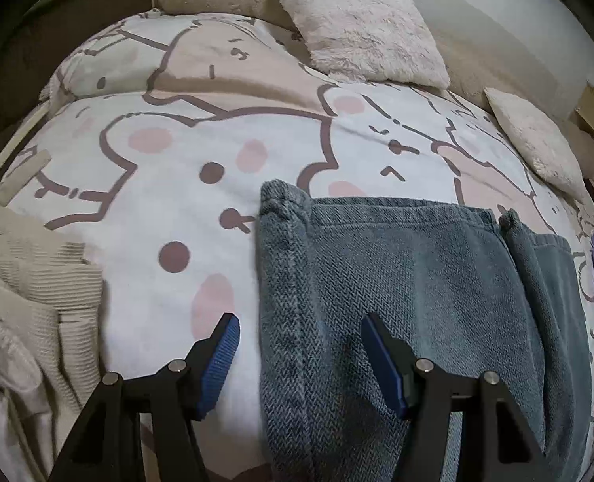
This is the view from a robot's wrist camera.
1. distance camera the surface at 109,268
I'd estimate 135 mm.
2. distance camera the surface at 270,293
I'd estimate 142 mm.
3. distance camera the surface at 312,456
I'd estimate 88 mm.
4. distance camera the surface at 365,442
I'd estimate 92 mm.
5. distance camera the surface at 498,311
I'd estimate 144 mm.
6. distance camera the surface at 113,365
I'd estimate 102 mm.
